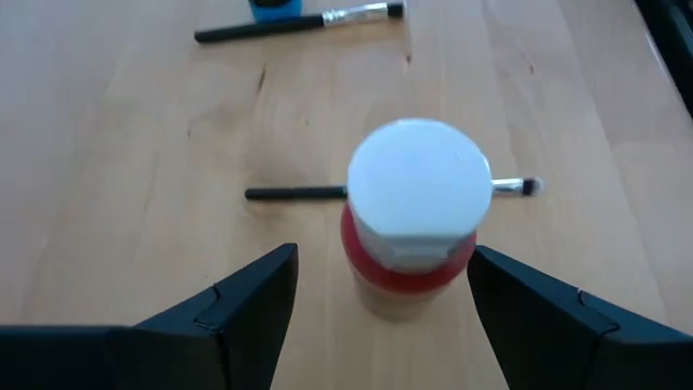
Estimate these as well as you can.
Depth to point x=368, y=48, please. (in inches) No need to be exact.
8 in.
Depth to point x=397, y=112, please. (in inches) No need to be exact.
8 in.
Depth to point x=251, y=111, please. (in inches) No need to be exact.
8 in.
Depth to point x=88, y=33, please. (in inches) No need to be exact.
9 in.
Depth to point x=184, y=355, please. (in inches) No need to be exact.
2 in.
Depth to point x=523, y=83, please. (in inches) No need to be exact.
8 in.
